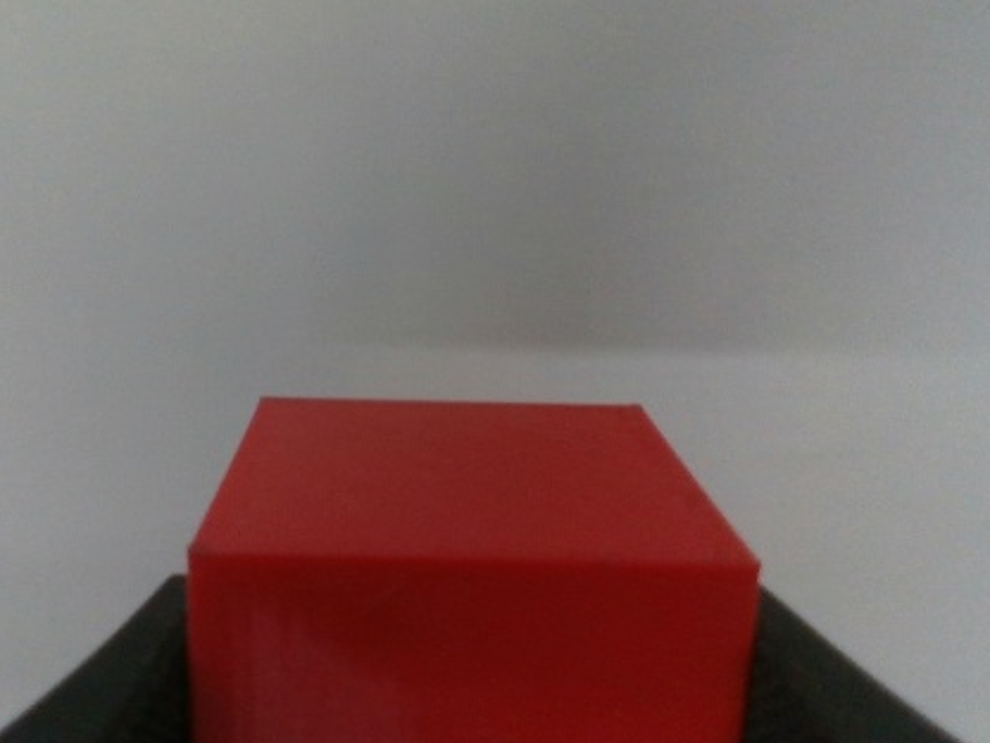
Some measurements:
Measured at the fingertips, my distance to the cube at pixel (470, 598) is 1.8 centimetres.
